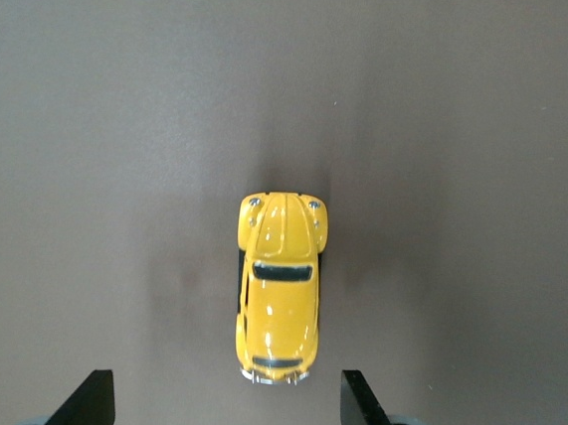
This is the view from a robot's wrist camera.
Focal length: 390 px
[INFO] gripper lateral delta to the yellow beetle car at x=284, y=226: 26mm to the right
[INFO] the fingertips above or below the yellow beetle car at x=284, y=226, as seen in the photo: below
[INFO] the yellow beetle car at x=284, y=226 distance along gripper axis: 37mm
